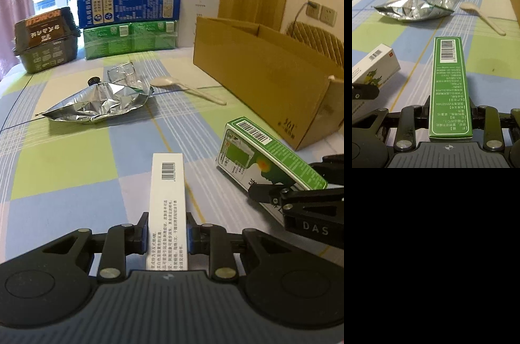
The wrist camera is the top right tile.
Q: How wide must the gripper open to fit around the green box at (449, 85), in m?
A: 0.026 metres wide.
